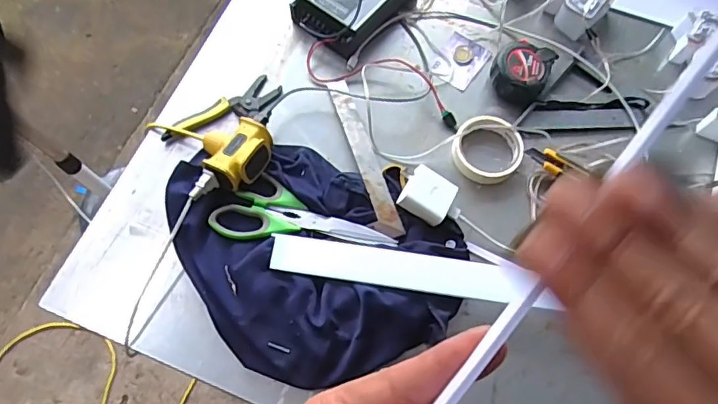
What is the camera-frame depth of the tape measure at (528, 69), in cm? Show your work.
Opposite edges: (532, 44), (506, 101)
Actual size parallel to the image plane ≈ 8.9 cm
Apparent size = √((532 − 506)² + (101 − 44)²) = 63 px
Focal length ≈ 510 px
Depth = focal length × actual size ÷ apparent size = 510 × 8.9 ÷ 63 = 72.0 cm
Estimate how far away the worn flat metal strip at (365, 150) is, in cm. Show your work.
Opposite edges: (332, 82), (391, 236)
Actual size parallel to the image plane ≈ 22.0 cm
Apparent size = √((391 − 332)² + (236 − 82)²) = 165 px
Depth = focal length × actual size ÷ apparent size = 510 × 22.0 ÷ 165 = 68.0 cm
